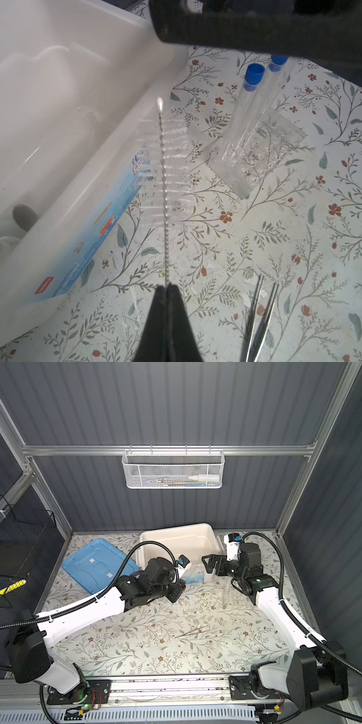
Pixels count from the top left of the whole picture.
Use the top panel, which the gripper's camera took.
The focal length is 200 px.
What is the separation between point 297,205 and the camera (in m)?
0.321

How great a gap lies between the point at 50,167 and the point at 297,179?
1.311ft

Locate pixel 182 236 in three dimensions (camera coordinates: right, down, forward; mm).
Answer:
(0, 74, 293)

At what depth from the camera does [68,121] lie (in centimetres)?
35.1

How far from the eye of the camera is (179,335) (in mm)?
66

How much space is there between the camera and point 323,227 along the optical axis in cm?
31.1

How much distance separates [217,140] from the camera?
14.07 inches

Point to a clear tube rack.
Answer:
(257, 157)

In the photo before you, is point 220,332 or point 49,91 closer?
point 220,332

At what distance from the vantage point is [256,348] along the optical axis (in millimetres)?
249

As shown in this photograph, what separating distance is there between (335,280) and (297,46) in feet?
1.050

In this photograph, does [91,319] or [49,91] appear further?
[49,91]

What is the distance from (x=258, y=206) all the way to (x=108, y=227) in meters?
0.218

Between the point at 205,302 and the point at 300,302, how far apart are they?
0.122 m

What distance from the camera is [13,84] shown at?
0.256 m

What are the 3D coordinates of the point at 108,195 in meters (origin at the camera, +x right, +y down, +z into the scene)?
(-0.072, 0.013, 0.195)

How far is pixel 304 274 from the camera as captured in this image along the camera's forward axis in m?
0.285
